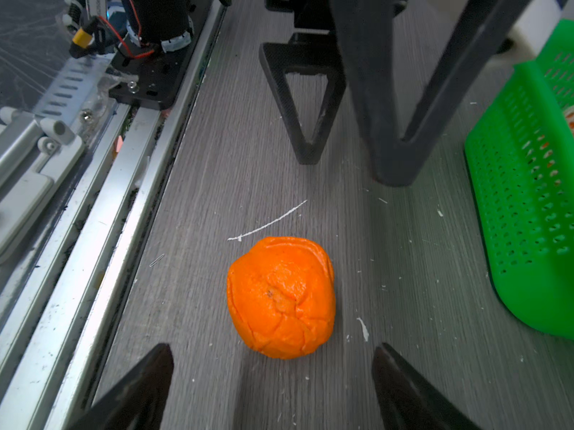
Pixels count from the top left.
- Is the green perforated plastic basket at pixel (558, 235) closer to the left or right edge of the photo?
- Right.
- Is it true that the part of the green perforated plastic basket at pixel (558, 235) is anywhere but the left half of the image?
- Yes.
